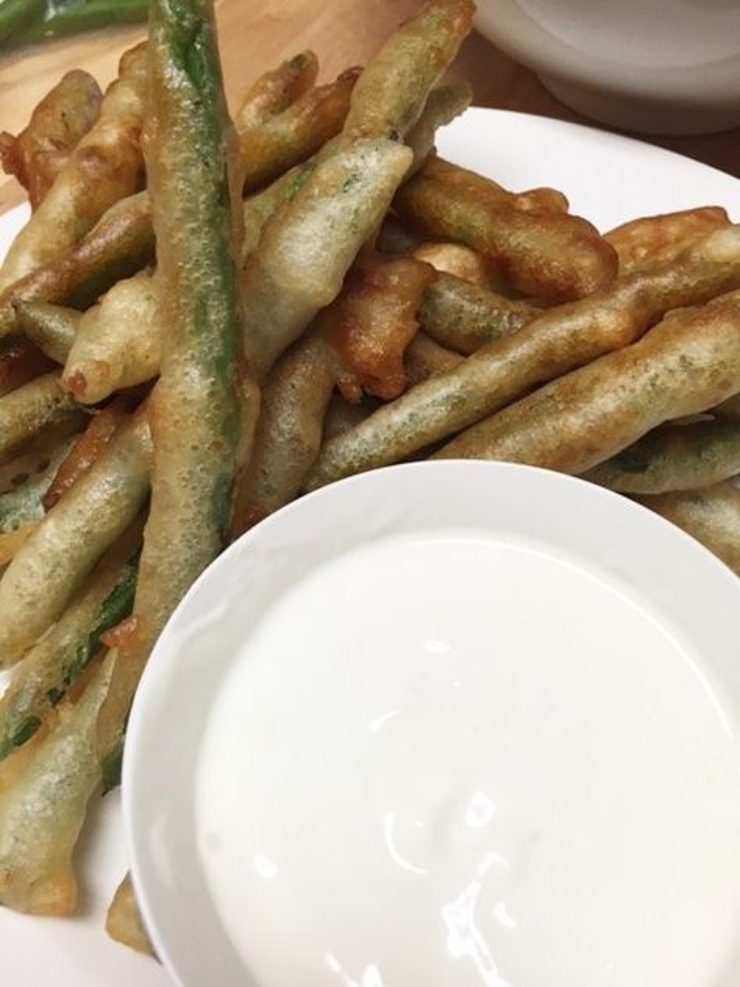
### Let me know the depth of the fried green bean near (314,242).
26.9 centimetres.

### How wide is the fried green bean near (314,242), for grasping purposes?
1.4 centimetres.

